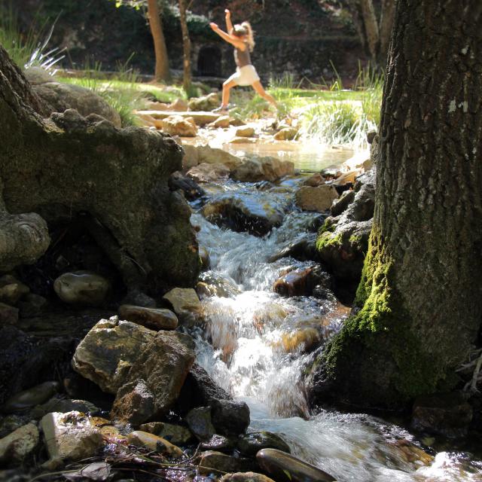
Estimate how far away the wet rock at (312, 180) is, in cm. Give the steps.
Endpoints: (302, 185), (324, 178)
True size: about 28.6 cm
Size in pixels = sqrt((324 - 302)^2 + (185 - 178)^2) = 23 px
Focal length: about 540 px
Depth = focal length * true size / size in pixels = 540 * 28.6 / 23 = 671.5 cm
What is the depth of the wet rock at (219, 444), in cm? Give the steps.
Endpoints: (200, 443), (233, 447)
True size: about 16.2 cm
Size in pixels = sqrt((233 - 200)^2 + (447 - 443)^2) = 33 px
Depth = focal length * true size / size in pixels = 540 * 16.2 / 33 = 265.1 cm
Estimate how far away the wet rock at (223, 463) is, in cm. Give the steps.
Endpoints: (197, 460), (255, 465)
True size: about 27.2 cm
Size in pixels = sqrt((255 - 197)^2 + (465 - 460)^2) = 58 px
Depth = focal length * true size / size in pixels = 540 * 27.2 / 58 = 253.2 cm
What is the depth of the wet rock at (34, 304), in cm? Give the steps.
Endpoints: (18, 305), (47, 305)
True size: about 20.1 cm
Size in pixels = 47 - 18 = 29 px
Depth = focal length * true size / size in pixels = 540 * 20.1 / 29 = 374.3 cm
